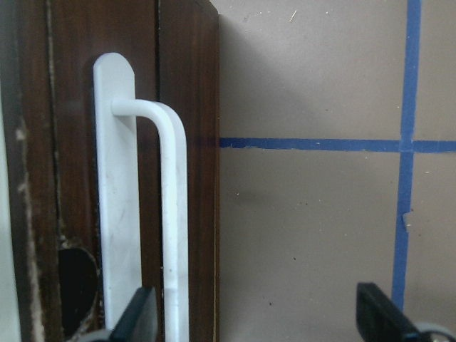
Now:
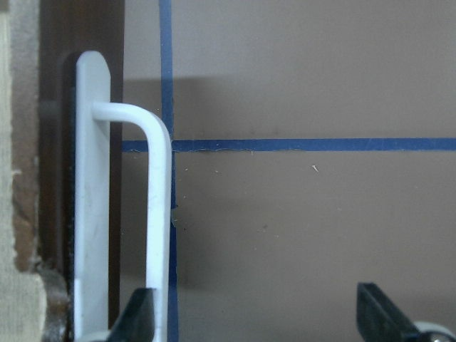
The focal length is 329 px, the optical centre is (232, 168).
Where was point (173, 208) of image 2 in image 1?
[406, 212]
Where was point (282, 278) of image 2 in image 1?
out of view
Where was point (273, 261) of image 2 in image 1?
out of view
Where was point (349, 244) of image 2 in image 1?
out of view
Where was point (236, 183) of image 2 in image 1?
out of view
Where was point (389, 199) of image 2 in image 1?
out of view
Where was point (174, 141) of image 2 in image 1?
[414, 141]
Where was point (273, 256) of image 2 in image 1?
out of view
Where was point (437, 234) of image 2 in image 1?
out of view
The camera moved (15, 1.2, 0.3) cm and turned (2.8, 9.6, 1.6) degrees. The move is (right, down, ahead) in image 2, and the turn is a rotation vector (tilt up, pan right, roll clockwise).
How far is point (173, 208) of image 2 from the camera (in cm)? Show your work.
In image 1: (406, 212)
Lens distortion: small
Corrected for the turn = (406, 212) rotated by (-2.8, -9.6, -1.6) degrees = (343, 221)
Parallax in x = 343 - 173 = 170 px
Pixels from centre = 343 - 232 = 111 px
Depth = (focal length × move right - pixels from centre × move ahead) / parallax = (329 × 15 - 111 × 0.3) / 170 = (4935 - 33.3) / 170 = 4901.7 / 170 = 28.8 cm
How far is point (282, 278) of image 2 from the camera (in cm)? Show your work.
In image 1: out of view, so can't triangulate
Depth by eye ≈ 27.7 cm
